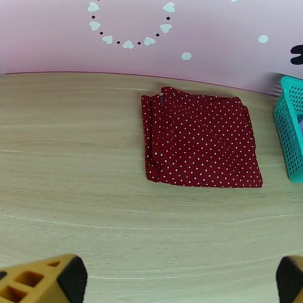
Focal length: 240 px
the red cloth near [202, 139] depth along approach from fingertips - 35.1 centimeters
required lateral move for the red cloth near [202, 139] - right
